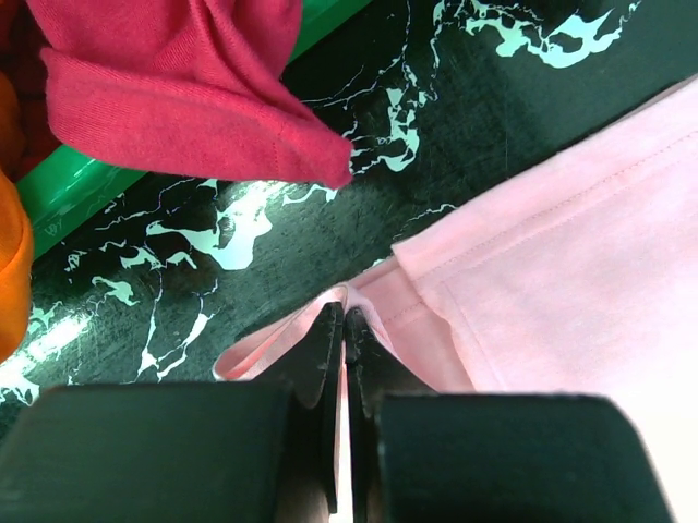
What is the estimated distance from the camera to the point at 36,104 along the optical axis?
144 mm

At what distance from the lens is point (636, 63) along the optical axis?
0.495 ft

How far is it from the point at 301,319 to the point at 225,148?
3.41 inches

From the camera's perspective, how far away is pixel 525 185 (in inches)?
6.33

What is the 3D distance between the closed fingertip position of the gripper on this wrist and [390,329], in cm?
3.5

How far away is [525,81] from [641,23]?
0.139 feet

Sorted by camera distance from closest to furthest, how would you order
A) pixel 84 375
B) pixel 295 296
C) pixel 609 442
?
1. pixel 609 442
2. pixel 295 296
3. pixel 84 375

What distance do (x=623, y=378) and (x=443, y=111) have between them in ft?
0.419

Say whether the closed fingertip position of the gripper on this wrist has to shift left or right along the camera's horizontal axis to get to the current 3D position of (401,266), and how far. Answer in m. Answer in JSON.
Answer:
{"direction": "right", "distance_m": 0.022}

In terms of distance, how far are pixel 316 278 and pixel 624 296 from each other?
4.80 inches

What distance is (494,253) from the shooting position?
0.540 ft

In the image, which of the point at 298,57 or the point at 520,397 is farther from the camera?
the point at 298,57

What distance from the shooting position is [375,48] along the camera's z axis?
0.161 metres

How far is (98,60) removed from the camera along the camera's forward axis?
0.110m

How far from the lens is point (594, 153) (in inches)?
6.14

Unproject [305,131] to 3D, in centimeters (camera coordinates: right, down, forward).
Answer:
(-1.0, -3.0, 9.6)

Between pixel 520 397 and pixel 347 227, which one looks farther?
pixel 347 227

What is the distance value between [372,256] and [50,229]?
13.1 centimetres

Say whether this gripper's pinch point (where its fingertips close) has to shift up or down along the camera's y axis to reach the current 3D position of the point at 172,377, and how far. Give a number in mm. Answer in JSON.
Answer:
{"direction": "down", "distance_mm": 33}

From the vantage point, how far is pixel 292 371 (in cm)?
8.9

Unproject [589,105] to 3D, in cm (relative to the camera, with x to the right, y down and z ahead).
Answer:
(8.8, -5.9, 15.5)

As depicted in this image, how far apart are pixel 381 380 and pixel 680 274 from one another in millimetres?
142

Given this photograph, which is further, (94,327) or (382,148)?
(94,327)

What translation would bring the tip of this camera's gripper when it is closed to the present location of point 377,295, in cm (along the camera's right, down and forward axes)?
(1.3, -0.7, 2.7)

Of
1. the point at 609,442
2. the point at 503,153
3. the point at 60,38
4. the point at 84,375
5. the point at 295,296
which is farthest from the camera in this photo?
the point at 84,375

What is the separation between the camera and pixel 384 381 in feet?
0.277

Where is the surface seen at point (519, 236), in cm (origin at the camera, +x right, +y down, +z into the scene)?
(6.5, -1.1, 16.3)
